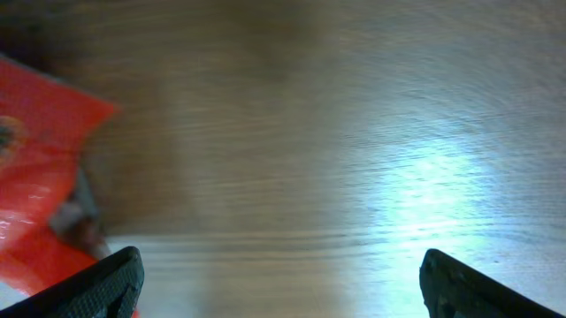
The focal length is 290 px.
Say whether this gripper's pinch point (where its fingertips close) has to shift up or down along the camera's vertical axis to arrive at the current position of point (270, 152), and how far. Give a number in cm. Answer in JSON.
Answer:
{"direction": "up", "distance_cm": 3.8}

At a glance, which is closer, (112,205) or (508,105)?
(508,105)

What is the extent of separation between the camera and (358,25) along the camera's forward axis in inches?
4.94

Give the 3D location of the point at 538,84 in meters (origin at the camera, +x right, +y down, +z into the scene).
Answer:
(0.123, -0.035, 0.135)

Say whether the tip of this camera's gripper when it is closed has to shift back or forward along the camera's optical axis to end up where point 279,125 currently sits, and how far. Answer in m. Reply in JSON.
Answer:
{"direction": "forward", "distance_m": 0.056}

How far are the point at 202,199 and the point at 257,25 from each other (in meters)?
0.105

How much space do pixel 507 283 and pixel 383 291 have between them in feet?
0.289

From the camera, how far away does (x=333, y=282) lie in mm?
211

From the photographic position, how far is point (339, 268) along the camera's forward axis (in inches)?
8.00

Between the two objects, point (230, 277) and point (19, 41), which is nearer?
point (19, 41)

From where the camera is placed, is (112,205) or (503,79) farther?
(112,205)

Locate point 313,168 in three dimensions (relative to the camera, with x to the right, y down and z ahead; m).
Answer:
(0.019, 0.006, 0.163)

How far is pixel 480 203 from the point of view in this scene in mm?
171

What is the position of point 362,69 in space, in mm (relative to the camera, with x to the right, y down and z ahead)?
(38, -42, 135)

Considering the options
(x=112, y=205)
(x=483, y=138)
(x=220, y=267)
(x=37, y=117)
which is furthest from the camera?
(x=220, y=267)

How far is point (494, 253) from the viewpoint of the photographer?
0.192 metres

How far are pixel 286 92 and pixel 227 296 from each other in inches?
6.67

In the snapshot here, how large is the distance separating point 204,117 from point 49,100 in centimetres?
6.9

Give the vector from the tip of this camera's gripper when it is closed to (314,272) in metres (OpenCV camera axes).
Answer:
(0.025, 0.048, 0.112)

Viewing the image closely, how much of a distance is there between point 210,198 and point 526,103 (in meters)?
0.176

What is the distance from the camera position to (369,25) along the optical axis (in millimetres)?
125

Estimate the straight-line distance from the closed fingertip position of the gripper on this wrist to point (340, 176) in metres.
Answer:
0.082

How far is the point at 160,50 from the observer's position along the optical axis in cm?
13.3

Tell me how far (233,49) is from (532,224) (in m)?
0.207

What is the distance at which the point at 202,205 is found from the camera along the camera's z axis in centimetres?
17.9

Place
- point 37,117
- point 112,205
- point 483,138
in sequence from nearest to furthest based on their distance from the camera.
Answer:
point 37,117 < point 483,138 < point 112,205

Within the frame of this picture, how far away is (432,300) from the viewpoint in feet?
0.290
